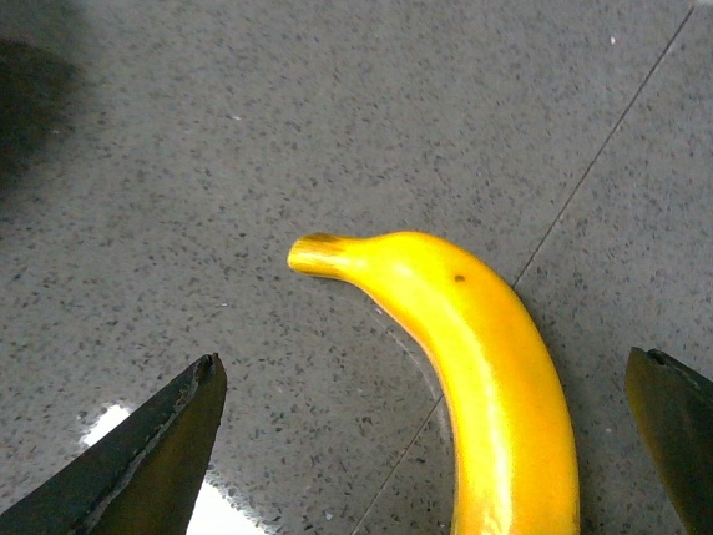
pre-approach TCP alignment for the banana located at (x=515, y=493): Right 0.033 meters, down 0.059 meters
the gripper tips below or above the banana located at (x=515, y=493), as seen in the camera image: Above
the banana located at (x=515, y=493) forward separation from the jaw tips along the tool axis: 0.011 meters
